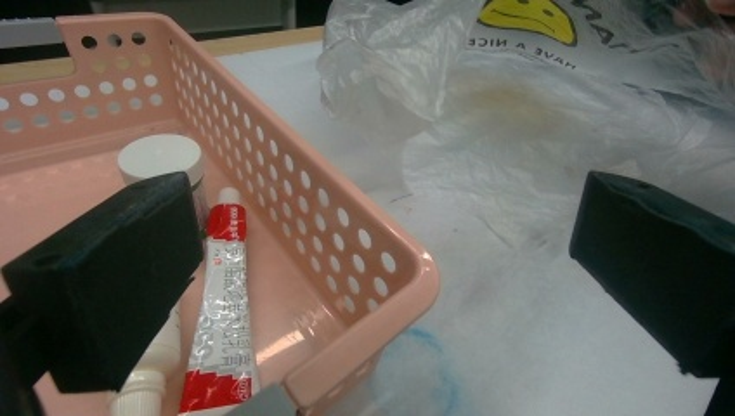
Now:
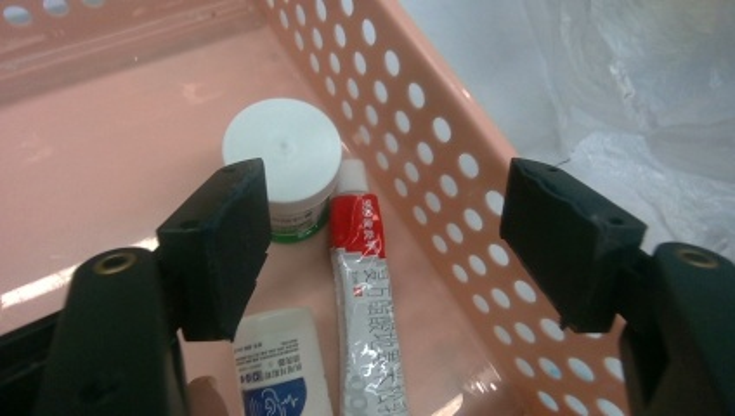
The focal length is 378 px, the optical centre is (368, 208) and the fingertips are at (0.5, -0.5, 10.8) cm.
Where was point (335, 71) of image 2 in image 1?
[228, 147]
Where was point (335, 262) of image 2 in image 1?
[205, 245]
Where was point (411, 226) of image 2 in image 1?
[267, 223]
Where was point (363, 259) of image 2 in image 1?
[226, 242]
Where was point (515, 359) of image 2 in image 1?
[342, 300]
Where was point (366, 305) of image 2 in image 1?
[223, 270]
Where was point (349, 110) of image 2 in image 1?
[229, 160]
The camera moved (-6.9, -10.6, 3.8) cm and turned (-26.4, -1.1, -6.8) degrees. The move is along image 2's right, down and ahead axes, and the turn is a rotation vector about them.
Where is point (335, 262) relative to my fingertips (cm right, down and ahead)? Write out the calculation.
Same point in image 1: (205, 245)
Lens distortion: small
With the camera's turn undone = (205, 245) rotated by (26.4, 1.1, 6.8) degrees = (209, 44)
Disparity in y = 44 − 262 = -218 px
Pixels from centre = 44 − 208 = -164 px
Depth = (focal length × move down − pixels from centre × move ahead) / disparity = (378 × (-10.6) − (-164) × 3.8) / (-218) = (-4006.8 − (-623.2)) / (-218) = -3383.6 / (-218) = 15.5 cm
Right of the camera = (x − centre x) × depth / focal length = (335 − 368) × 15.5 / 378 = -1.4 cm
Down from the camera = (y − centre y) × depth / focal length = (262 − 208) × 15.5 / 378 = 2.2 cm
Offset = (right, down, depth) − fingertips = (-1.4, 2.2, 15.5) − (0.5, -0.5, 10.8) = (-1.9, 2.7, 4.7) cm
Between the fingers? no
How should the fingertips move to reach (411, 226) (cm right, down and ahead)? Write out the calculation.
Same point in image 1: (267, 223)
Lens distortion: small
With the camera's turn undone = (267, 223) rotated by (26.4, 1.1, 6.8) degrees = (275, 26)
Disparity in y = 26 − 226 = -200 px
Pixels from centre = 26 − 208 = -182 px
Depth = (focal length × move down − pixels from centre × move ahead) / disparity = (378 × (-10.6) − (-182) × 3.8) / (-200) = (-4006.8 − (-691.6)) / (-200) = -3315.2 / (-200) = 16.6 cm
Right of the camera = (x − centre x) × depth / focal length = (411 − 368) × 16.6 / 378 = 1.9 cm
Down from the camera = (y − centre y) × depth / focal length = (226 − 208) × 16.6 / 378 = 0.8 cm
Offset = (right, down, depth) − fingertips = (1.9, 0.8, 16.6) − (0.5, -0.5, 10.8) = (1.4, 1.3, 5.8) cm
Between the fingers? no
